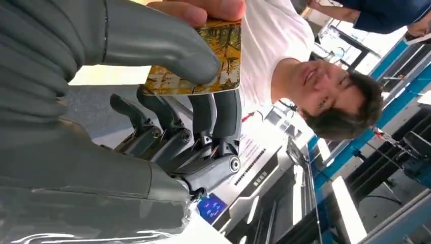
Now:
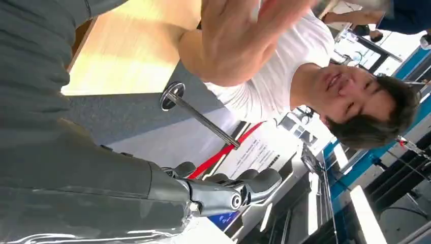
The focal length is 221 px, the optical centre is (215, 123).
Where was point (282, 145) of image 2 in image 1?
[268, 138]
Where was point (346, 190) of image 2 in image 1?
[329, 181]
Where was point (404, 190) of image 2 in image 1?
[380, 180]
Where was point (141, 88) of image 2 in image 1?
[125, 79]
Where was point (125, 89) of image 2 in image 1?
[109, 80]
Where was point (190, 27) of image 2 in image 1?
hidden
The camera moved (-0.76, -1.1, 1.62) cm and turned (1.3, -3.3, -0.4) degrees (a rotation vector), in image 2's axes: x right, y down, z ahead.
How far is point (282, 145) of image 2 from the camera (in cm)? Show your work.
Same point in image 1: (268, 138)
Lens distortion: small
With the camera's turn undone = (268, 138) rotated by (-1.3, 3.3, 0.4) degrees = (282, 144)
Shift in y = 144 - 145 = -1 px, too small to triangulate
Estimated depth ≈ 548.6 cm
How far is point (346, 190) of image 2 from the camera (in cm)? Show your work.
Same point in image 1: (329, 181)
Lens distortion: small
With the camera's turn undone = (329, 181) rotated by (-1.3, 3.3, 0.4) degrees = (346, 189)
Shift in y = 189 - 190 = -1 px, too small to triangulate
Estimated depth ≈ 331.5 cm
